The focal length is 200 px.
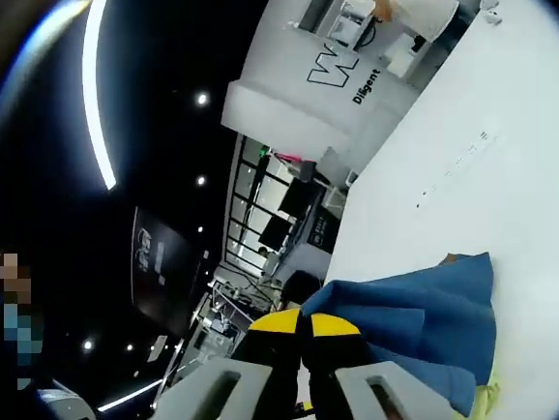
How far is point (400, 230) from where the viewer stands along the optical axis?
0.418 metres

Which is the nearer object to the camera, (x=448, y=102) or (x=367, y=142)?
(x=448, y=102)

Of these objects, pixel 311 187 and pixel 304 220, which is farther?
pixel 311 187

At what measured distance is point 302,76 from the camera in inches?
86.68

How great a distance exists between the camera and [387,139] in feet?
2.806

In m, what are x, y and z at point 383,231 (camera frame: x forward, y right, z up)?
(0.499, 0.280, -0.058)

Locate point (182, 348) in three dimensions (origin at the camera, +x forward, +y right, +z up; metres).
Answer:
(4.346, -2.910, -3.858)

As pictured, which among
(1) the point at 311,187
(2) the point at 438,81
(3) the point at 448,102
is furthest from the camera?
(1) the point at 311,187

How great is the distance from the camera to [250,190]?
176.63 inches

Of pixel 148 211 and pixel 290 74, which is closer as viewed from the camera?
pixel 148 211

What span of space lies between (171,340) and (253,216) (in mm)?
4322

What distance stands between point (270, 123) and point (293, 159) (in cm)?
58.2

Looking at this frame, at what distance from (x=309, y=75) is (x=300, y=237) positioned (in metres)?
2.019

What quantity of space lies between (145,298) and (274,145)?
8.006 feet

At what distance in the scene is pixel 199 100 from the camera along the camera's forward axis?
2.494 meters

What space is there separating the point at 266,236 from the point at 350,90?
2335 millimetres

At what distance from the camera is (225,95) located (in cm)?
249.8

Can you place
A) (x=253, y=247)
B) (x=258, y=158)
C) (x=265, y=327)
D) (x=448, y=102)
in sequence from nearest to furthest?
(x=265, y=327) → (x=448, y=102) → (x=258, y=158) → (x=253, y=247)

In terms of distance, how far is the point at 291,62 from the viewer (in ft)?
6.937

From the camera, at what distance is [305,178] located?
2.671 metres

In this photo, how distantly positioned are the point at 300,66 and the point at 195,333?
6477mm

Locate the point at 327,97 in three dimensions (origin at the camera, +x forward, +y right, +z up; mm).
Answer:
(2257, 568, 1438)

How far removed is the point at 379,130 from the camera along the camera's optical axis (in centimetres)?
93.8
